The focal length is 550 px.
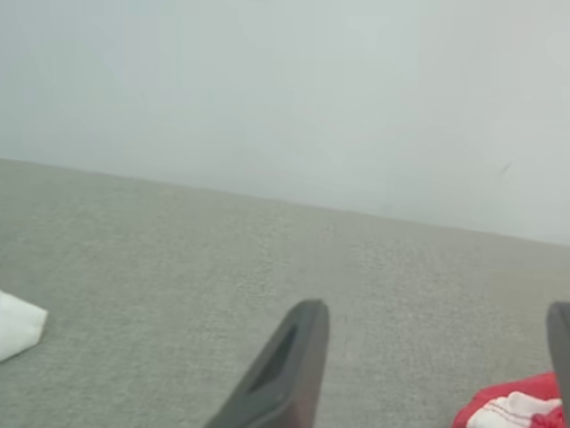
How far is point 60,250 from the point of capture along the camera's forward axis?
12.95 inches

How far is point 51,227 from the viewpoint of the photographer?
353mm

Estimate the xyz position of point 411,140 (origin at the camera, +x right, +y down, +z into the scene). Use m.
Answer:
(0.134, -0.078, 0.586)

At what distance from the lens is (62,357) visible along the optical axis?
0.819 feet

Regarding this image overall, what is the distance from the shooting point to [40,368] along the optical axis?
243 millimetres

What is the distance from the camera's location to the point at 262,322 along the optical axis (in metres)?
0.279

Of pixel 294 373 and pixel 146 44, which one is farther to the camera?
pixel 146 44

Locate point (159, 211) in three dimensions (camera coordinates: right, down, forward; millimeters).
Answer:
(-78, 0, 387)

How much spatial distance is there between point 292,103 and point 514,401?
43.7 cm

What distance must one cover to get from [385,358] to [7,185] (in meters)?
0.279

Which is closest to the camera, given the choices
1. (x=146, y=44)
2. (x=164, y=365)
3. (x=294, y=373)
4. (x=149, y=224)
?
(x=294, y=373)

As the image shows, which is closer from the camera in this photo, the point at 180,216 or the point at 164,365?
the point at 164,365

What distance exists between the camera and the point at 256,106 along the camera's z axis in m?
0.586

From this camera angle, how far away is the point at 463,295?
1.058 ft

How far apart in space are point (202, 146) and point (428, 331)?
1.245ft

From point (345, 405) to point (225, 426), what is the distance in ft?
0.546

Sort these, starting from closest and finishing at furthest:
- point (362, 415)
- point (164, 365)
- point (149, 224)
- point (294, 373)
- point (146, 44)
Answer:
point (294, 373) → point (362, 415) → point (164, 365) → point (149, 224) → point (146, 44)

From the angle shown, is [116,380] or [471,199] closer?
[116,380]

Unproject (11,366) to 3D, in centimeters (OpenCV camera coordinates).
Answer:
(-10.9, 6.3, 24.4)

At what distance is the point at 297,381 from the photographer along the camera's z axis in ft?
0.277

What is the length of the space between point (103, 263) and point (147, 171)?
31.1 centimetres

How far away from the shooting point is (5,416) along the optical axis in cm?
22.1

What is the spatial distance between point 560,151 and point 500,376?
1.332 ft
